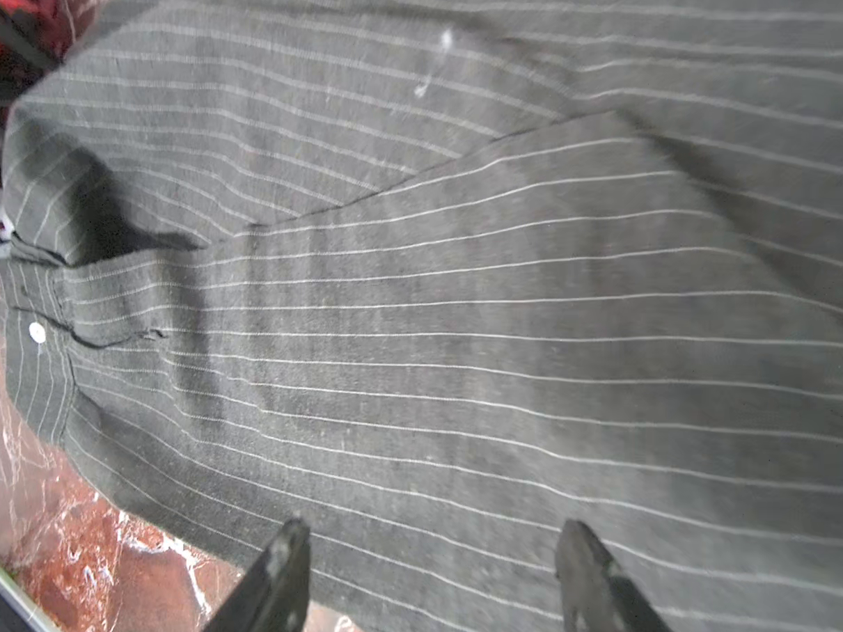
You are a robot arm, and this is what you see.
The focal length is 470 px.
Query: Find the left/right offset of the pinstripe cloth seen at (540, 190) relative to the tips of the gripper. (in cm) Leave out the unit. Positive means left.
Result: -4.2
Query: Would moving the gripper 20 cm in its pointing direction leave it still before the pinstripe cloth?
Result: no
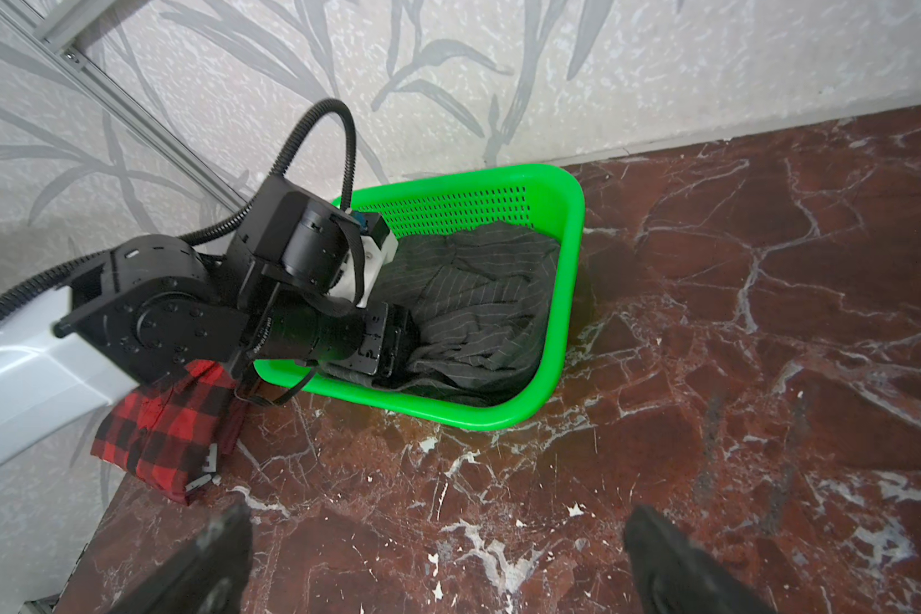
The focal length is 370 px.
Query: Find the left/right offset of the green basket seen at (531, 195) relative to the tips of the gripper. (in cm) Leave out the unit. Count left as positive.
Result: -11.3
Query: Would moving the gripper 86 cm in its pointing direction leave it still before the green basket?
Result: no
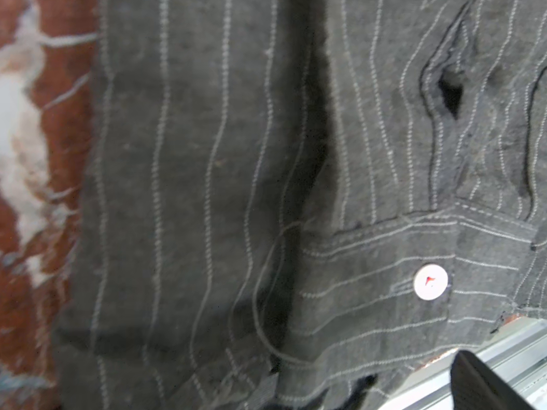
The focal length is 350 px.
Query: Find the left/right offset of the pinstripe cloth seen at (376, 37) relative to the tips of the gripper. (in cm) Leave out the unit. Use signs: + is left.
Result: -2.1
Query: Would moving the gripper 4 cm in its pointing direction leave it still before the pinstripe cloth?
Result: no
